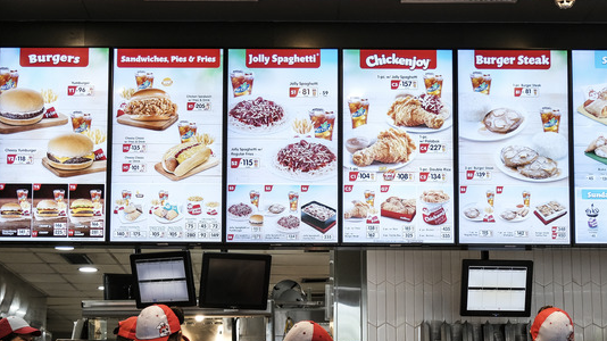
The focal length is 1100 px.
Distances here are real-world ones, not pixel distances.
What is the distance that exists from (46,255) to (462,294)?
539 cm

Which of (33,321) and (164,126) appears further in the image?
(33,321)

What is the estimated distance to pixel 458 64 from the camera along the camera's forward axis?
856 centimetres

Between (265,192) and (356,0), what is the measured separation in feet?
5.23

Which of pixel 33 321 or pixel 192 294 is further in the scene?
pixel 33 321

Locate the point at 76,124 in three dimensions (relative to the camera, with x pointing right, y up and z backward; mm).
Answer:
(-1722, 350, -8348)

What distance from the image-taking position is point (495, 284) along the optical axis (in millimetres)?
8350

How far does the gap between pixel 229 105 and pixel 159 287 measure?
149cm

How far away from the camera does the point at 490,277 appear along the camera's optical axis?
8349mm

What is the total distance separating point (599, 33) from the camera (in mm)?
8760

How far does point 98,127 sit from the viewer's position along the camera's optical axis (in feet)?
27.4

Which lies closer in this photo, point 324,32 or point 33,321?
point 324,32

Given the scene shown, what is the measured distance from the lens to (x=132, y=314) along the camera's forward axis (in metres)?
8.94

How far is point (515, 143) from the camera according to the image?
843 centimetres

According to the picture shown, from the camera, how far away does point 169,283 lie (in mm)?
7952

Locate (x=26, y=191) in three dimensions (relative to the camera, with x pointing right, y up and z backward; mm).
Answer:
(-2079, -158, -8245)

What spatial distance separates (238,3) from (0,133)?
2.06 meters

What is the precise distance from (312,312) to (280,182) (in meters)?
1.38

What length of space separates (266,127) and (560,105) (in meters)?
2.27

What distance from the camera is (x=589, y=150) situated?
8431mm

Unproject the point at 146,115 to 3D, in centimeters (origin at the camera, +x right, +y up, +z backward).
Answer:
(-120, 42, -839)
